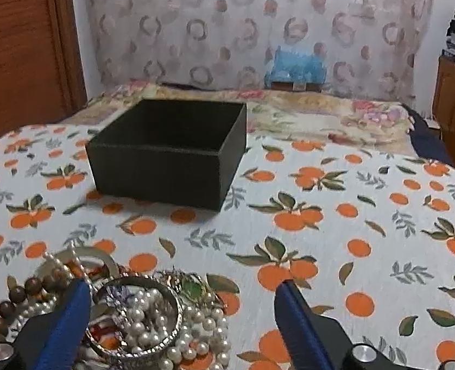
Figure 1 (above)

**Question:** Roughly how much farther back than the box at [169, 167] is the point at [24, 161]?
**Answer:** around 10.6 cm

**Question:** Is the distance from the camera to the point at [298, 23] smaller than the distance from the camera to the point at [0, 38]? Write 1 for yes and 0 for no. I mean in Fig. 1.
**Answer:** 0

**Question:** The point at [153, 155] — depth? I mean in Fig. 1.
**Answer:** around 27.5 cm

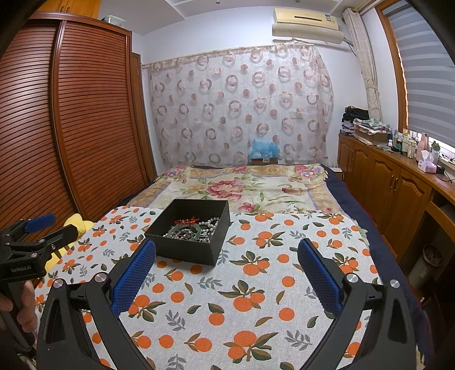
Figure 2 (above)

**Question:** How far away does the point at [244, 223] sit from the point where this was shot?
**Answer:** around 37.6 cm

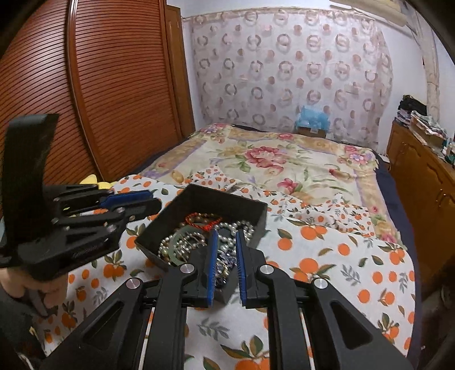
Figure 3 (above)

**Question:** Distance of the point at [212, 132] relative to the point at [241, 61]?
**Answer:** around 105.1 cm

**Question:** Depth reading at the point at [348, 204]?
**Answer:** around 63.7 cm

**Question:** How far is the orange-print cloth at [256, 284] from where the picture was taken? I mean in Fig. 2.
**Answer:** around 23.7 cm

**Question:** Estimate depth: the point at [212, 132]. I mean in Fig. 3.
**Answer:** around 131.0 cm

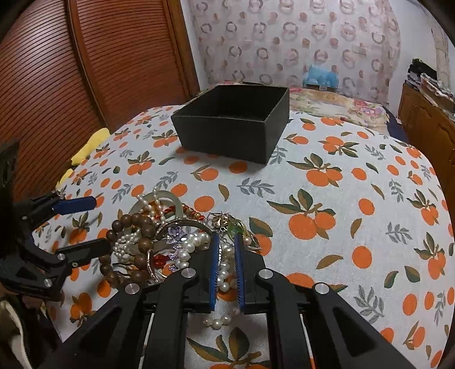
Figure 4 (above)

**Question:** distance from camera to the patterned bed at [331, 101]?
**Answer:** around 99.4 cm

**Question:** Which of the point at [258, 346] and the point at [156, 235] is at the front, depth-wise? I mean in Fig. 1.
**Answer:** the point at [258, 346]

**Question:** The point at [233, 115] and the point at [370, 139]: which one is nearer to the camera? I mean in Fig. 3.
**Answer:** the point at [370, 139]

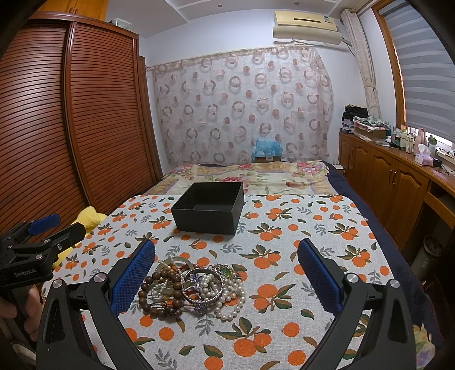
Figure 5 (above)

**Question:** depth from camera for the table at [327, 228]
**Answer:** around 30.5 cm

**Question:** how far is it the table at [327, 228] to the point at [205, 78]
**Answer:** around 221.5 cm

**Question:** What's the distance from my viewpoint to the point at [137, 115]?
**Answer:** around 120.4 cm

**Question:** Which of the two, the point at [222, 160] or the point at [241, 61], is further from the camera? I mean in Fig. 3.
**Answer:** the point at [241, 61]

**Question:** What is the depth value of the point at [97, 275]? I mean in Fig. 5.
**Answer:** around 6.1 cm

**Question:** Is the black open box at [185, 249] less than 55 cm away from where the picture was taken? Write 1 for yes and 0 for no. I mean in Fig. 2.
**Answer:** 1

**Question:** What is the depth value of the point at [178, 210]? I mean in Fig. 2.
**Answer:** around 39.0 cm

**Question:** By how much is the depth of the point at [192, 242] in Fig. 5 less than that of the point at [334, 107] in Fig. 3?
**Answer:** 111.7 cm

